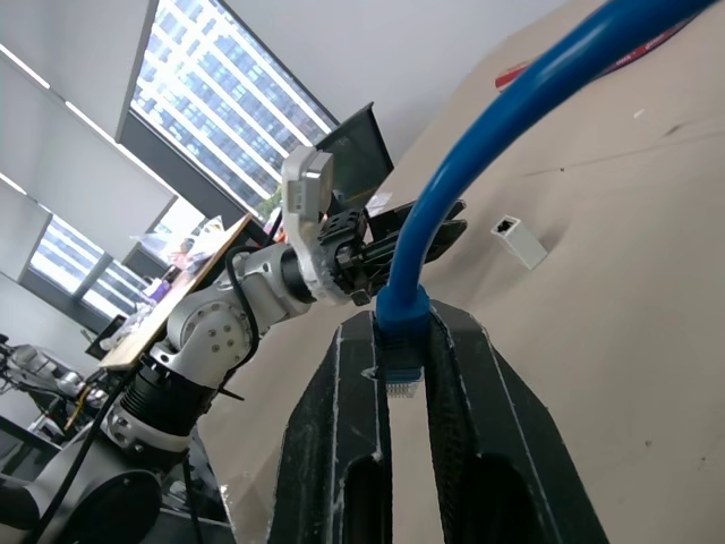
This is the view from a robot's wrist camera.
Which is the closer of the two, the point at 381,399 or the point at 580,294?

the point at 381,399

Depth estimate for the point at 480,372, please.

about 6.9 cm

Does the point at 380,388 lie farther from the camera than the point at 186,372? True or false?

false

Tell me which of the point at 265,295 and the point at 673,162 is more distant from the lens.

the point at 265,295

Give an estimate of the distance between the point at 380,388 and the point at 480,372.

about 1.6 cm

